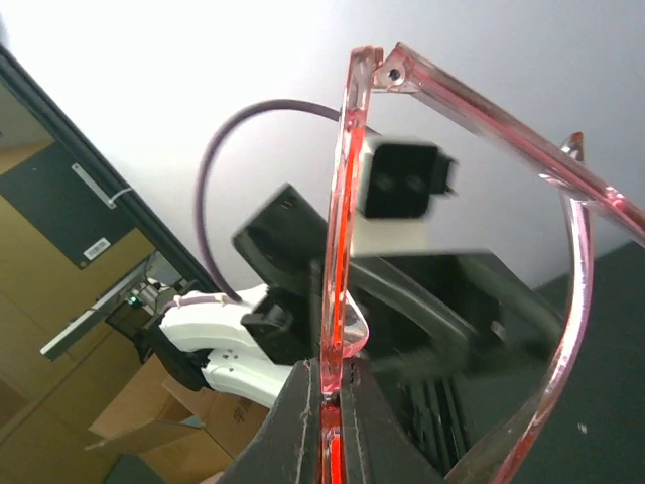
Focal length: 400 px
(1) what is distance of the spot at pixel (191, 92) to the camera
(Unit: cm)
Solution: 62.8 centimetres
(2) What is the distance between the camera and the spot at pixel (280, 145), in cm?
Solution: 64.6 centimetres
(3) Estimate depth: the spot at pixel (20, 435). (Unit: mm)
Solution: 2807 millimetres
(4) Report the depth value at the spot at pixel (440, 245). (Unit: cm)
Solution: 69.0 centimetres
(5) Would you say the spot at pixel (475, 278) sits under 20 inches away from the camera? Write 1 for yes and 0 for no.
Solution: 1
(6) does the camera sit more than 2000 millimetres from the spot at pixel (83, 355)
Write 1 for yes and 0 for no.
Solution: 1
